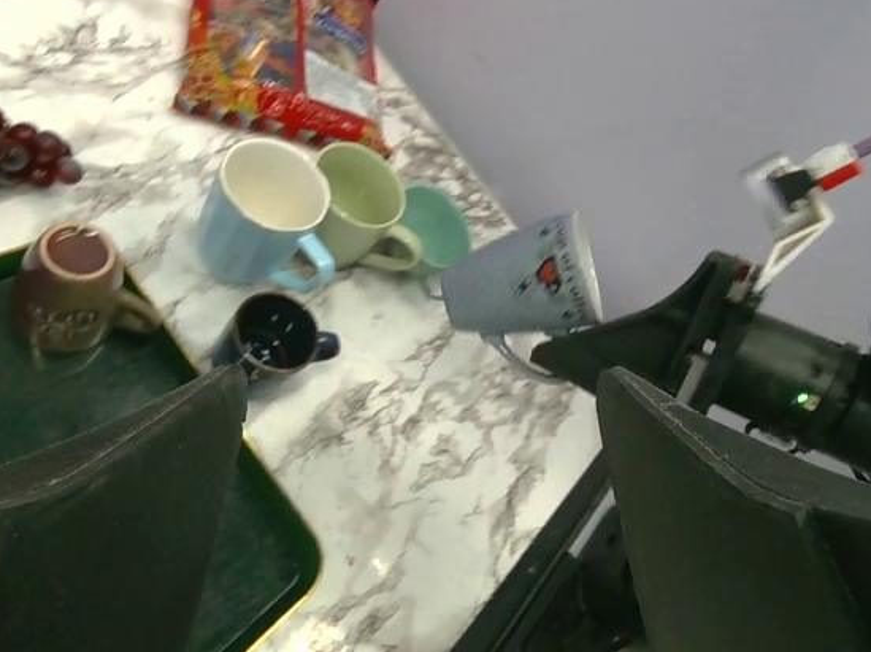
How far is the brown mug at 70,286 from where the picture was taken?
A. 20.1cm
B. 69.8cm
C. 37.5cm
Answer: C. 37.5cm
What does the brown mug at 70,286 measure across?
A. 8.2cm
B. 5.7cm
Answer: A. 8.2cm
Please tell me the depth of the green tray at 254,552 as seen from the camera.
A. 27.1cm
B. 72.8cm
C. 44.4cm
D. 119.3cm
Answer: C. 44.4cm
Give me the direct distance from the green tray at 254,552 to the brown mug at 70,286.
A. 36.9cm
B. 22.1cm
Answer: B. 22.1cm
